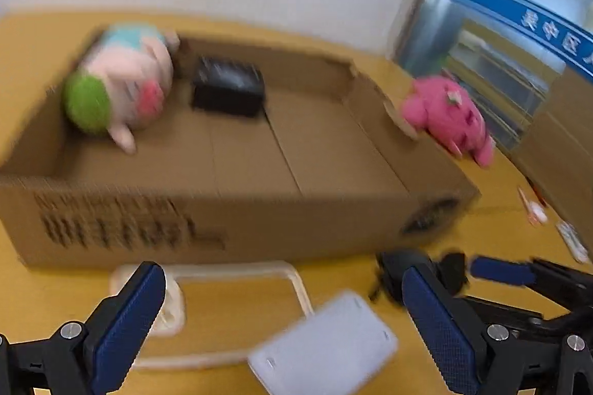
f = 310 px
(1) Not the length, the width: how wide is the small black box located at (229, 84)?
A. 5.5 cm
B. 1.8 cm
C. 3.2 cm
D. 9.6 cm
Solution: D
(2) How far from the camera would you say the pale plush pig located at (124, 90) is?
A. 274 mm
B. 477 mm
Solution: A
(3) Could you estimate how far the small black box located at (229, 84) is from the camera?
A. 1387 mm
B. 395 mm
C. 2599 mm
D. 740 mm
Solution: B
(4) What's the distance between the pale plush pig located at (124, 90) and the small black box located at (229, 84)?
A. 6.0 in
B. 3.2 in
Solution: A
